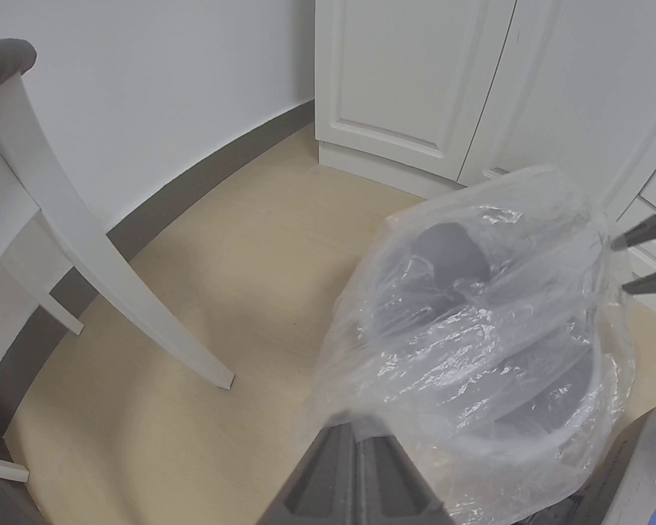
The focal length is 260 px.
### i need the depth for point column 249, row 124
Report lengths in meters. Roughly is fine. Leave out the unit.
0.72

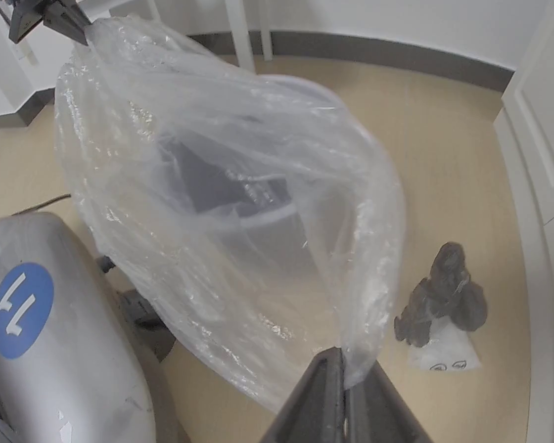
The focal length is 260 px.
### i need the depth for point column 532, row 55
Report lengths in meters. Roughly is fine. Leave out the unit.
0.30

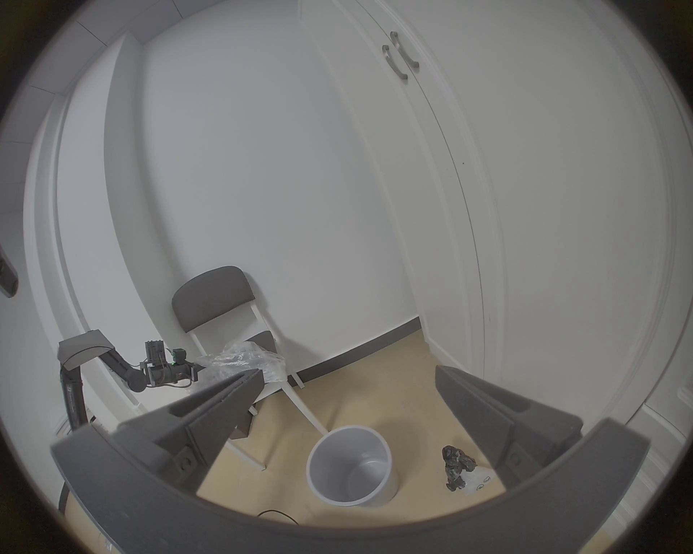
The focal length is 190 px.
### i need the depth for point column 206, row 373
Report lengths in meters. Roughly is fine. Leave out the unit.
0.46

